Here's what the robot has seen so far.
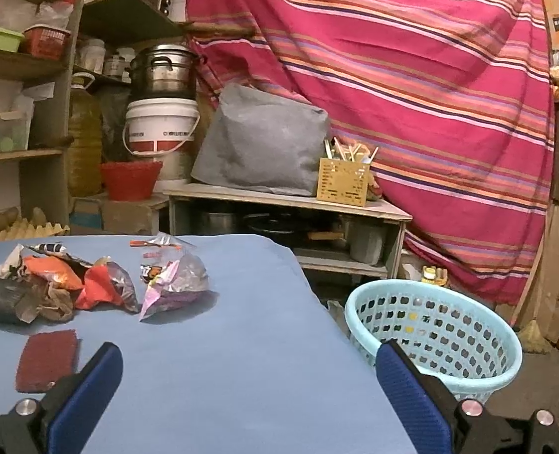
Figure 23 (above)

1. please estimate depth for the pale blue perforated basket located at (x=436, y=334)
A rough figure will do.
approximately 17 inches
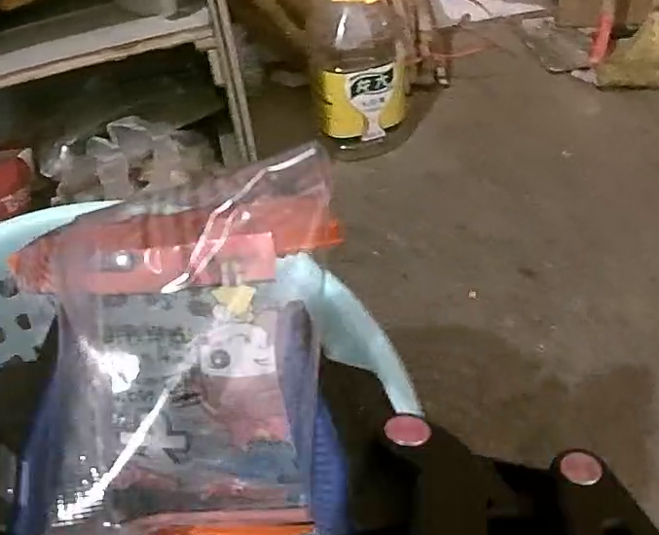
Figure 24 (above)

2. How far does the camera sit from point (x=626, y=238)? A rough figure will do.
approximately 36 inches
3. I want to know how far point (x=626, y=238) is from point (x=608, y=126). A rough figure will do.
approximately 11 inches
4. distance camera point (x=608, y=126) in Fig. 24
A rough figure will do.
approximately 42 inches
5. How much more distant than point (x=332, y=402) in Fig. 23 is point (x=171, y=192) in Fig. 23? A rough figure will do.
approximately 28 inches
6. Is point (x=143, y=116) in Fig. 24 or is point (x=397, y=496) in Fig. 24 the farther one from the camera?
point (x=143, y=116) in Fig. 24
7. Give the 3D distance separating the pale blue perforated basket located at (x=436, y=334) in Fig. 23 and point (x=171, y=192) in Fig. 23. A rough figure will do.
approximately 32 inches
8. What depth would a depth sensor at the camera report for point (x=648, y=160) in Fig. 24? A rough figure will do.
approximately 40 inches
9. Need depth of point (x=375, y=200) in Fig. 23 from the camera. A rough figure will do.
approximately 43 inches
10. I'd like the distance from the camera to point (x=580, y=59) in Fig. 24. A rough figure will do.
approximately 48 inches
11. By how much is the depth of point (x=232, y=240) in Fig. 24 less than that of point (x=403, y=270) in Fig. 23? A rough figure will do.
45 inches
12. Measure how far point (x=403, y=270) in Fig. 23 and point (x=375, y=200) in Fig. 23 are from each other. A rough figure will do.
approximately 15 inches
